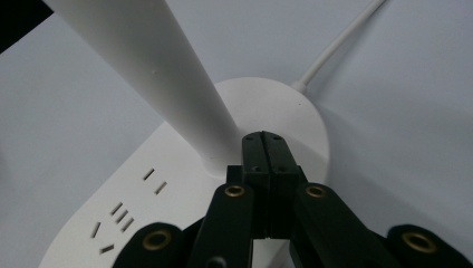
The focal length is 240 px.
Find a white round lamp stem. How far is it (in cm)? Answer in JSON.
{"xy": [131, 30], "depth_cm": 5.6}
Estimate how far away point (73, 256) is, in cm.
12.5
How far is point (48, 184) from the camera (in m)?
0.202
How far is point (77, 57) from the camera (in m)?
0.294
